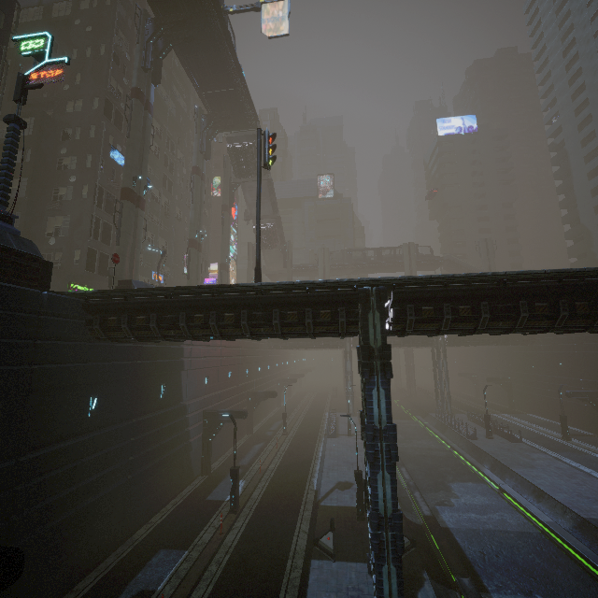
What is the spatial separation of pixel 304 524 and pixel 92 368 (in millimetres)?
13892

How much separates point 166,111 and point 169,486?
45883mm

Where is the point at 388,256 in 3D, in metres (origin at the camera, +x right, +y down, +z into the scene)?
(19.47, -9.28, 65.25)

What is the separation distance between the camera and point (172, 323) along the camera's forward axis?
41.9ft

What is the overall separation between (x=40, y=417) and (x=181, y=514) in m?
11.0

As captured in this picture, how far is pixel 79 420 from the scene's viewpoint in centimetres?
1316

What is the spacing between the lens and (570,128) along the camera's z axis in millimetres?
52906

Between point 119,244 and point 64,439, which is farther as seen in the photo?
point 119,244

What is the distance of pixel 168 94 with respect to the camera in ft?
139

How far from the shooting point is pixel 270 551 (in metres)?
14.5

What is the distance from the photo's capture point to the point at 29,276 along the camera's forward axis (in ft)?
37.9

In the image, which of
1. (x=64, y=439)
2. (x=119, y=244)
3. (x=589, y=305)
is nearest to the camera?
(x=589, y=305)

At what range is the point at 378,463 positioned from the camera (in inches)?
438

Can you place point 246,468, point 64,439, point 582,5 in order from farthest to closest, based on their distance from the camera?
point 582,5 → point 246,468 → point 64,439

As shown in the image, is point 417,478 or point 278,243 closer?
point 417,478

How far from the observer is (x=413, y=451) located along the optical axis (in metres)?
31.9

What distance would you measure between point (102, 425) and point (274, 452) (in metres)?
18.3

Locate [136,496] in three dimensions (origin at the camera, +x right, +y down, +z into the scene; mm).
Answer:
(-8997, 10967, 16594)

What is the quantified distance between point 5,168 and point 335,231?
221ft

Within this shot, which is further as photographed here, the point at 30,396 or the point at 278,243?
the point at 278,243

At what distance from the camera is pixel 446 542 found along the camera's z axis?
15531 mm

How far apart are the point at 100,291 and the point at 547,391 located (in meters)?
52.4

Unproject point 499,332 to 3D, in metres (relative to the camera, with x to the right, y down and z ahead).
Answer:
(8.13, 1.35, 12.12)
